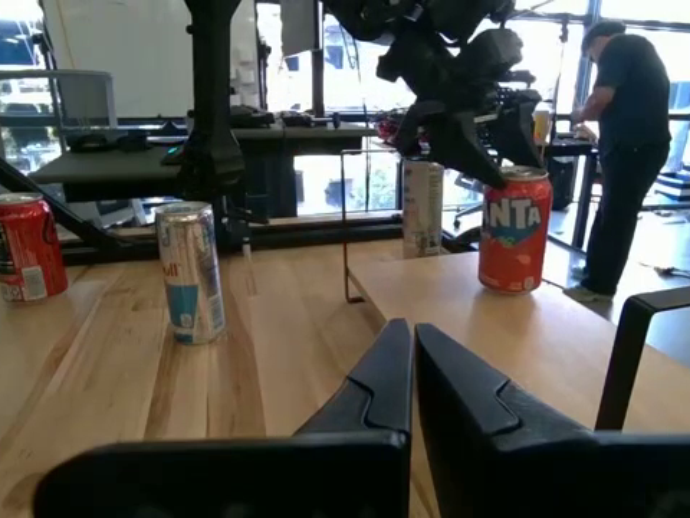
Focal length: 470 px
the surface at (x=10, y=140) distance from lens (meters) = 2.489
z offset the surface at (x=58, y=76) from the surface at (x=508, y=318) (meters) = 1.802
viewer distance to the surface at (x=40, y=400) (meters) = 0.400
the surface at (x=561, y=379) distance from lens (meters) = 0.338
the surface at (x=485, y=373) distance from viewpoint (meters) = 0.075
